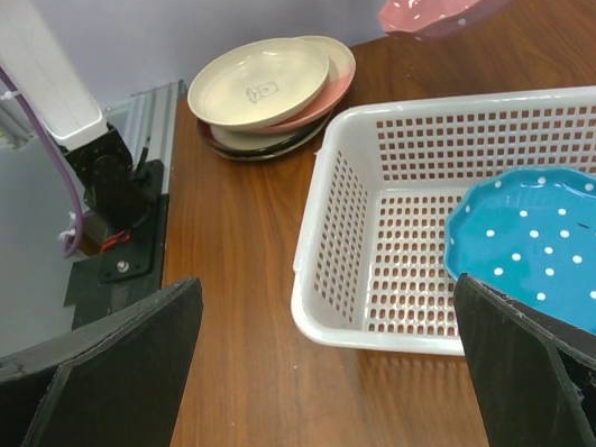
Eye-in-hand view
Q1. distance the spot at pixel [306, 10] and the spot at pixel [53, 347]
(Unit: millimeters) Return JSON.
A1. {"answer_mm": 725}

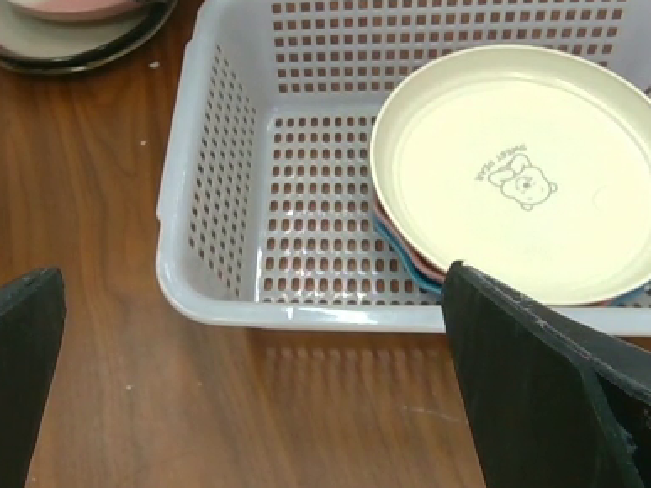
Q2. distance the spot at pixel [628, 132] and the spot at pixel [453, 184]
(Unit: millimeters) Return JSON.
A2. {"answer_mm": 123}

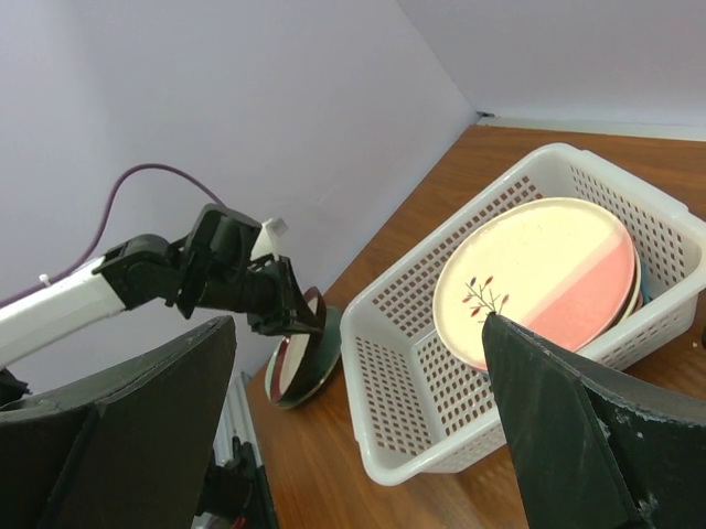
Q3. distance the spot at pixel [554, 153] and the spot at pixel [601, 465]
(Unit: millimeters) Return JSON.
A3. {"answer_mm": 467}

